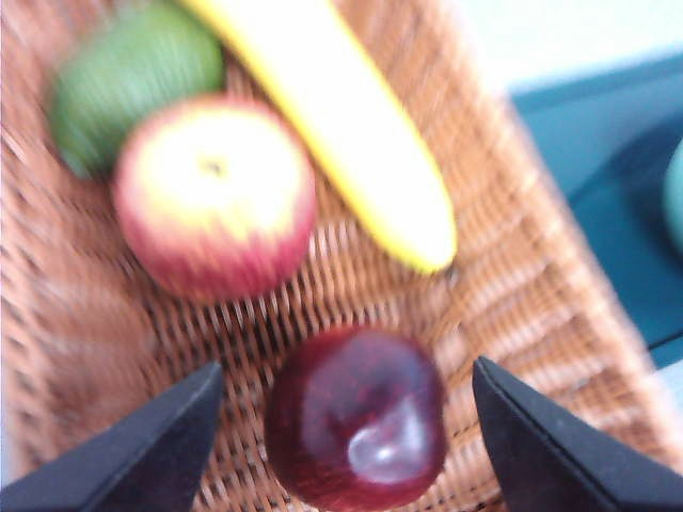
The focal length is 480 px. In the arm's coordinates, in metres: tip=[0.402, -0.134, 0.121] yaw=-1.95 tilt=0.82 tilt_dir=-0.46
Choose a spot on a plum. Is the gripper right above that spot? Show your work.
Plum: at (354, 417)
Spot straight below the gripper: (347, 389)
Offset right in the picture ≈ 0.003 m
Offset up in the picture ≈ -0.007 m
Picture right, in the arm's axes = (cos(yaw), sin(yaw)) = (cos(-1.95), sin(-1.95)) = (-0.370, -0.929)
Picture up, in the arm's axes = (-sin(yaw), cos(yaw)) = (0.929, -0.370)
Move = offset right × picture right + offset up × picture up = 0.003 × (-0.370, -0.929) + (-0.007) × (0.929, -0.370) = (-0.008, 0.000) m
Goal = tip + move = (0.402, -0.134) + (-0.008, 0.000) = (0.394, -0.134) m
Distance to move = √((-0.008)² + 0.000²) = 0.008 m
Lined up (within 0.02 m)? 0.008 < 0.02, so yes
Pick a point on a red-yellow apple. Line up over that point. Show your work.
Red-yellow apple: at (216, 197)
Spot straight below the gripper: (347, 389)
Offset right in the picture ≈ -0.042 m
Offset up in the picture ≈ 0.057 m
Picture right, in the arm's axes = (cos(yaw), sin(yaw)) = (cos(-1.95), sin(-1.95)) = (-0.370, -0.929)
Picture up, in the arm's axes = (-sin(yaw), cos(yaw)) = (0.929, -0.370)
Move = offset right × picture right + offset up × picture up = -0.042 × (-0.370, -0.929) + 0.057 × (0.929, -0.370) = (0.068, 0.018) m
Goal = tip + move = (0.402, -0.134) + (0.068, 0.018) = (0.470, -0.116) m
Distance to move = √(0.068² + 0.018²) = 0.070 m
Already lined up (within 0.02 m)? 0.070 ≥ 0.02, so no
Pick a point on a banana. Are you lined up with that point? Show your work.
Banana: at (336, 117)
Spot straight below the gripper: (347, 389)
Offset right in the picture ≈ -0.003 m
Offset up in the picture ≈ 0.108 m
Picture right, in the arm's axes = (cos(yaw), sin(yaw)) = (cos(-1.95), sin(-1.95)) = (-0.370, -0.929)
Picture up, in the arm's axes = (-sin(yaw), cos(yaw)) = (0.929, -0.370)
Move = offset right × picture right + offset up × picture up = -0.003 × (-0.370, -0.929) + 0.108 × (0.929, -0.370) = (0.101, -0.037) m
Goal = tip + move = (0.402, -0.134) + (0.101, -0.037) = (0.503, -0.171) m
Distance to move = √(0.101² + (-0.037)²) = 0.108 m
Lined up (within 0.02 m)? 0.108 ≥ 0.02, so no
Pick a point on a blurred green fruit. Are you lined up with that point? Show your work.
Blurred green fruit: at (133, 83)
Spot straight below the gripper: (347, 389)
Offset right in the picture ≈ -0.079 m
Offset up in the picture ≈ 0.113 m
Picture right, in the arm's axes = (cos(yaw), sin(yaw)) = (cos(-1.95), sin(-1.95)) = (-0.370, -0.929)
Picture up, in the arm's axes = (-sin(yaw), cos(yaw)) = (0.929, -0.370)
Move = offset right × picture right + offset up × picture up = -0.079 × (-0.370, -0.929) + 0.113 × (0.929, -0.370) = (0.134, 0.032) m
Goal = tip + move = (0.402, -0.134) + (0.134, 0.032) = (0.536, -0.102) m
Distance to move = √(0.134² + 0.032²) = 0.138 m
Lined up (within 0.02 m)? 0.138 ≥ 0.02, so no
